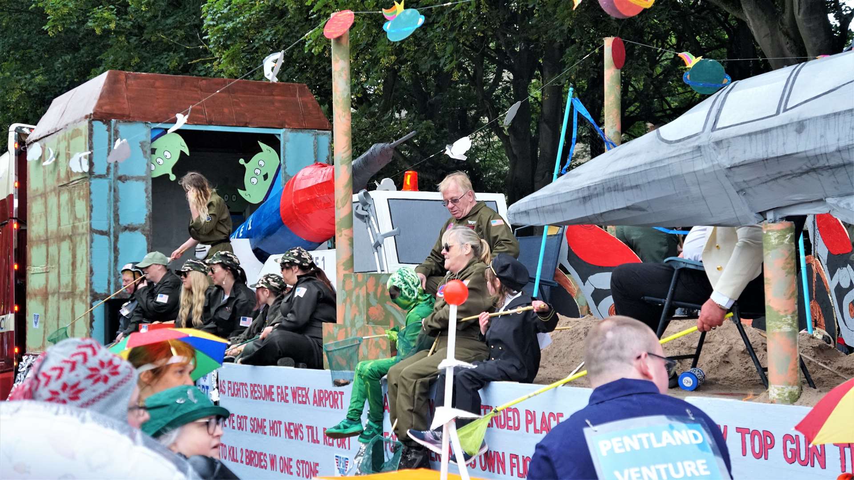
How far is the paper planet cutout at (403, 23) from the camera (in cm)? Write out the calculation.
Edges: (389, 40), (423, 15)
Physical span ≈ 33.2 cm
Span in pixels = √((423 - 389)² + (40 - 15)²) = 42 px
Focal length ≈ 1970 px
Depth = focal length × physical span / span in pixels = 1970 × 33.2 / 42 = 1557.2 cm
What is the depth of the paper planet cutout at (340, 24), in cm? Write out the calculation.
Edges: (348, 9), (329, 39)
Physical span ≈ 26.0 cm
Span in pixels = √((348 - 329)² + (39 - 9)²) = 36 px
Depth = focal length × physical span / span in pixels = 1970 × 26.0 / 36 = 1422.8 cm
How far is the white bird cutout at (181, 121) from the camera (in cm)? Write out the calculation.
Edges: (191, 106), (167, 132)
Physical span ≈ 39.9 cm
Span in pixels = √((191 - 167)² + (132 - 106)²) = 35 px
Depth = focal length × physical span / span in pixels = 1970 × 39.9 / 35 = 2245.8 cm
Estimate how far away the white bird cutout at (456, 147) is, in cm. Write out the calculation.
Edges: (445, 147), (470, 146)
Physical span ≈ 23.3 cm
Span in pixels = √((470 - 445)² + (147 - 146)²) = 25 px
Depth = focal length × physical span / span in pixels = 1970 × 23.3 / 25 = 1836.0 cm
